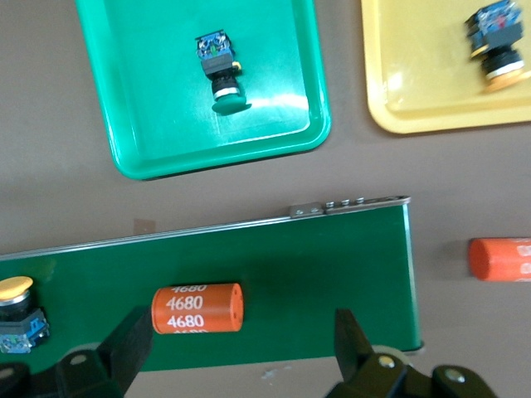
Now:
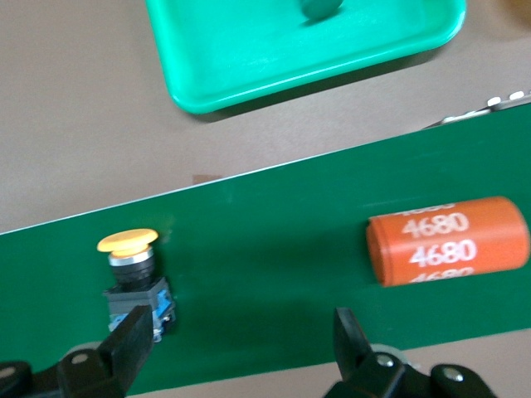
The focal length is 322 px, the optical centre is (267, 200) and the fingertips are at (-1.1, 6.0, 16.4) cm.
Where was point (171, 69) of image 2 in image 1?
[114, 143]
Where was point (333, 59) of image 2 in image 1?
[236, 148]
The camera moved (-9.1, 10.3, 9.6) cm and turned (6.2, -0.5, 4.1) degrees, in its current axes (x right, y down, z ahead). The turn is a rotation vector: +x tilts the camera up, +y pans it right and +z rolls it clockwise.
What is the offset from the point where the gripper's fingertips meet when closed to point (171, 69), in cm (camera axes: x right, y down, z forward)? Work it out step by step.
In image 1: (114, 143)
Lens distortion: small
Corrected for the turn = (114, 143) rotated by (-6.2, 0.5, -4.1) degrees = (117, 189)
Disparity in y = 189 - 69 = 120 px
Pixels from centre = 189 - 200 = -11 px
Depth = (focal length × move down - pixels from centre × move ahead) / disparity = (322 × 10.3 - (-11) × 9.6) / 120 = (3316.6 - (-105.6)) / 120 = 3422.2 / 120 = 28.5 cm
Right of the camera ≈ -8.6 cm
Down from the camera ≈ -11.8 cm
From the fingertips = (right, down, depth) - fingertips = (-8.6, -11.8, 28.5) - (-1.1, 6.0, 16.4) = (-7.5, -17.8, 12.1) cm
Between the fingers? no
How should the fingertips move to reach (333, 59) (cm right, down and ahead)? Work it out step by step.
In image 1: (236, 148)
Lens distortion: small
Corrected for the turn = (236, 148) rotated by (-6.2, 0.5, -4.1) degrees = (237, 185)
Disparity in y = 185 - 59 = 126 px
Pixels from centre = 185 - 200 = -15 px
Depth = (focal length × move down - pixels from centre × move ahead) / disparity = (322 × 10.3 - (-15) × 9.6) / 126 = (3316.6 - (-144)) / 126 = 3460.6 / 126 = 27.5 cm
Right of the camera ≈ 5.6 cm
Down from the camera ≈ -12.2 cm
From the fingertips = (right, down, depth) - fingertips = (5.6, -12.2, 27.5) - (-1.1, 6.0, 16.4) = (6.7, -18.2, 11.1) cm
Between the fingers? no
